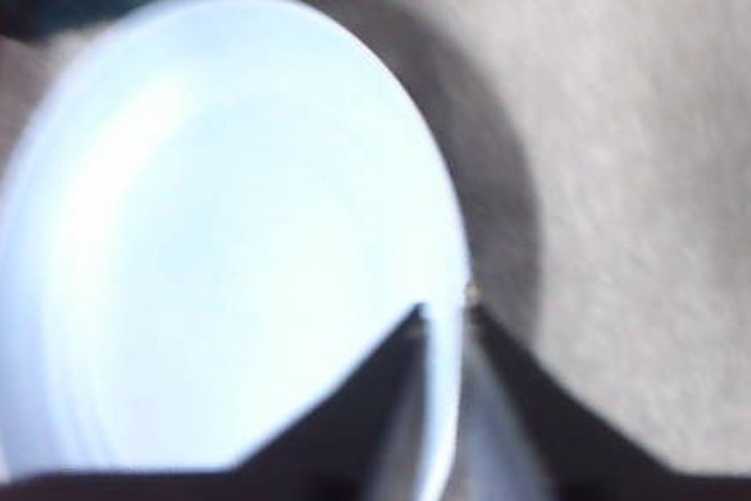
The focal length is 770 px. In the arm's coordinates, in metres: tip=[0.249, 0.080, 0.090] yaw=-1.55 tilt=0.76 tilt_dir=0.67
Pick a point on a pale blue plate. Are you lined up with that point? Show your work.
Pale blue plate: pixel (191, 259)
Where the gripper would land if it went straight down: (617, 353)
Error right in the picture ≈ -0.138 m
Error up in the picture ≈ 0.028 m
Picture right, in the arm's axes = (cos(yaw), sin(yaw)) = (cos(-1.55), sin(-1.55)) = (0.021, -1.000)
Picture up, in the arm's axes = (-sin(yaw), cos(yaw)) = (1.000, 0.021)
Move = error right · picture right + error up · picture up = -0.138 · (0.021, -1.000) + 0.028 · (1.000, 0.021) = (0.025, 0.139) m
New position = tip + move = (0.249, 0.080) + (0.025, 0.139) = (0.274, 0.219) m
Distance to move = √(0.025² + 0.139²) = 0.141 m
Lined up (within 0.02 m)? 0.141 ≥ 0.02, so no
